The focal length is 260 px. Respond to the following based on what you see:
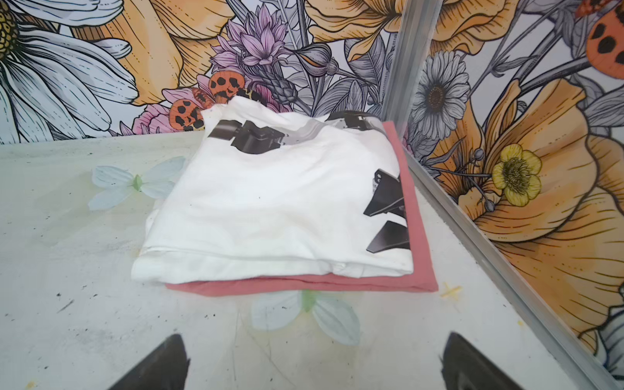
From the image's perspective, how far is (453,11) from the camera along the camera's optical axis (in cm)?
35.5

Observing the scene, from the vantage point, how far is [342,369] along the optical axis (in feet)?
0.584

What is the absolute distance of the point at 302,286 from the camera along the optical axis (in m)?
0.218

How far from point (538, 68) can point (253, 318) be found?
13.73 inches

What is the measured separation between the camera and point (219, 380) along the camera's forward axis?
0.170m

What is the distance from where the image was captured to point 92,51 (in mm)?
346

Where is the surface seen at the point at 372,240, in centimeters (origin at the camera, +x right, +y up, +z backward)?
(4.6, -3.4, -20.0)

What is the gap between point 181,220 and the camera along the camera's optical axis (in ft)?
0.701

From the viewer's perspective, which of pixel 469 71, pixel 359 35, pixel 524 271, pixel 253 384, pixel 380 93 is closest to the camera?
pixel 253 384

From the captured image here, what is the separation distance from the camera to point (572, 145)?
239 millimetres

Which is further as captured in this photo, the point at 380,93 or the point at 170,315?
the point at 380,93

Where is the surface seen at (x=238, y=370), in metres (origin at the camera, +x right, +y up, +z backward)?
(-0.050, -0.111, -0.174)

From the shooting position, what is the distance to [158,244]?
0.202 metres

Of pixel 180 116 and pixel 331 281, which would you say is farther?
pixel 180 116

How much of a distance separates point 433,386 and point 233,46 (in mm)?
430

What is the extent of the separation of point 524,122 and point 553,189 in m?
0.072

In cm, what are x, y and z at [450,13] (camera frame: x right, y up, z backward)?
(19.0, 23.2, -35.9)

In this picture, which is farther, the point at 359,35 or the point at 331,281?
the point at 359,35

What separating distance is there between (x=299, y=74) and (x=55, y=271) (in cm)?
37.3

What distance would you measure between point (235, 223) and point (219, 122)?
14.6 centimetres

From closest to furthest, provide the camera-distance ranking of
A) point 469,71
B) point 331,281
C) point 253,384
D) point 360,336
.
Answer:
point 253,384 < point 360,336 < point 331,281 < point 469,71

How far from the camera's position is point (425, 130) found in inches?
17.02

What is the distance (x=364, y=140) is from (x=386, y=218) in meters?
0.087
